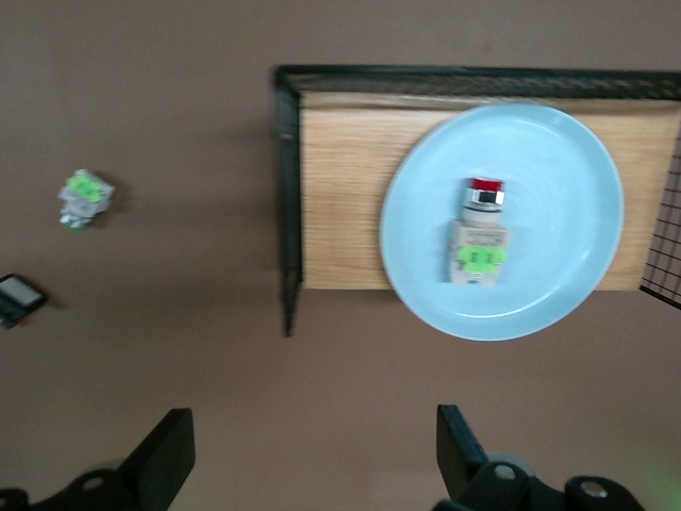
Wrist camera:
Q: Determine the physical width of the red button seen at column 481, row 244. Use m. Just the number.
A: 0.040
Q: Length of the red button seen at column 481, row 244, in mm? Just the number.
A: 78
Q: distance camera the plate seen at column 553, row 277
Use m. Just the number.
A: 0.337
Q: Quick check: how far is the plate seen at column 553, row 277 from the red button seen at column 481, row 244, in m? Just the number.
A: 0.086
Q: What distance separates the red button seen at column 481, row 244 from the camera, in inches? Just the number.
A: 11.8
